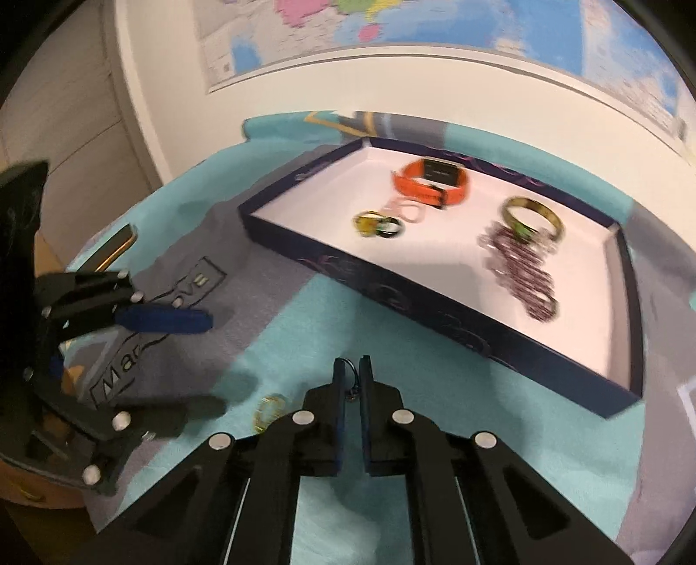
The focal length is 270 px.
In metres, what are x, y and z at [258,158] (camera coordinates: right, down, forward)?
(-0.140, -0.217, 0.350)

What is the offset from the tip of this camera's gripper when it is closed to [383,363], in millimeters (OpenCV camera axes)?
(16, -4, 4)

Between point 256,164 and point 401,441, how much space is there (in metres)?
0.387

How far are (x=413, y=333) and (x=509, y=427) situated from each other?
7.3 cm

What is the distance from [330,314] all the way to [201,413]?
0.091 metres

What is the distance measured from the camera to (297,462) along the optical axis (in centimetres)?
6.2

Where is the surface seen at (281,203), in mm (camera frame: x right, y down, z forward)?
(-61, -87, 221)

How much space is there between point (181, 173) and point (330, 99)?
3.210 ft

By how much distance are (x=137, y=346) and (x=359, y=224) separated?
0.642ft

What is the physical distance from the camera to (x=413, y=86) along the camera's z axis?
26.2cm

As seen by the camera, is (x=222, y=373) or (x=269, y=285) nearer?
(x=222, y=373)

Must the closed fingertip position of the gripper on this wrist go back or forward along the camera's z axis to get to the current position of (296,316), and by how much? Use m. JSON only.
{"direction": "forward", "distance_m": 0.029}

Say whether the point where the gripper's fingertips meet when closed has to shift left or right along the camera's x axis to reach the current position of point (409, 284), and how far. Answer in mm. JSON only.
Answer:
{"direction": "right", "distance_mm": 28}

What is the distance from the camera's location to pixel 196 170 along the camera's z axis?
377 millimetres

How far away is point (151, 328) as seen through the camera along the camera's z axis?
0.121 meters

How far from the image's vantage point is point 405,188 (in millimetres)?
219

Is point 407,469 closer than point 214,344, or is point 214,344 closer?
point 407,469

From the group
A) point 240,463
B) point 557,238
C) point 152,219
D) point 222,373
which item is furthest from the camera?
point 152,219

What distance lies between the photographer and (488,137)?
9.65 inches

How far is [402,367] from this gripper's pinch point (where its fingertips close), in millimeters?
26

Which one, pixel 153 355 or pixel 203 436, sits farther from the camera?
pixel 153 355

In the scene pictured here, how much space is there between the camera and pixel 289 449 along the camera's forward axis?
0.207ft

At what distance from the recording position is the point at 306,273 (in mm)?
180

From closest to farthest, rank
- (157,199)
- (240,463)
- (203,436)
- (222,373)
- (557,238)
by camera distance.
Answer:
(240,463), (203,436), (222,373), (557,238), (157,199)

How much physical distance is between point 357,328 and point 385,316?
0.058 feet

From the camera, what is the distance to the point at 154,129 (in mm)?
816

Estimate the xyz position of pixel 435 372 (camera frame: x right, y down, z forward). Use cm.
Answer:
(4.3, 3.7, 12.6)
